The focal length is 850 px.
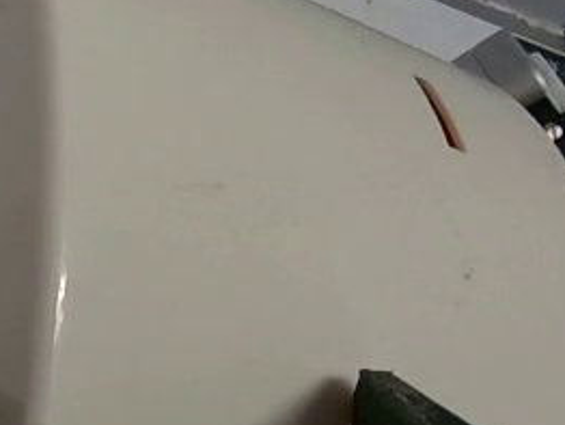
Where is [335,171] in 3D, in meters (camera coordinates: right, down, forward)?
(0.009, -0.007, 0.163)

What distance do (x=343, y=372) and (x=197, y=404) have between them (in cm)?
3.3

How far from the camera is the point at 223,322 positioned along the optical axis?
0.434 feet

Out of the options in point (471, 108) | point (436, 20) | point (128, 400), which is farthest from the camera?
point (436, 20)

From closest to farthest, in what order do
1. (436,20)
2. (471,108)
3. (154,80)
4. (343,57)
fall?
(154,80) < (343,57) < (471,108) < (436,20)

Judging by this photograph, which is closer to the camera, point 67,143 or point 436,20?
point 67,143

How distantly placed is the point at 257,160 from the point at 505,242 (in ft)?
0.240

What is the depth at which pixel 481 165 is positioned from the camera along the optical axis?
0.667 feet

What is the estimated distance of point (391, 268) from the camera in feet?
0.540

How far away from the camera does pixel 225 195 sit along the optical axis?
0.460ft

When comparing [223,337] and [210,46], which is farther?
[210,46]

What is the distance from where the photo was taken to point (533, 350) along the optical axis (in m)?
0.192

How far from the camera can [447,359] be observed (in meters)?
0.170

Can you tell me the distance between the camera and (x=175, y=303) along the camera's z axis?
0.127 metres

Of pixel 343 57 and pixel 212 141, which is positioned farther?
pixel 343 57

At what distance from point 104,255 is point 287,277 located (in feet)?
0.119

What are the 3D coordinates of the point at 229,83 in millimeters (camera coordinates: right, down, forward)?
(-10, -23, 152)

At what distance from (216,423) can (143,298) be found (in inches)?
0.91

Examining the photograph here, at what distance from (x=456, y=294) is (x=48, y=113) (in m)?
0.093

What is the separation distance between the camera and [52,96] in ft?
0.408

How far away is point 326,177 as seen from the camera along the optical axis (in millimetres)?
161

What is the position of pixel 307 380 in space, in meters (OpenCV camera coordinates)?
(0.004, 0.028, 0.142)
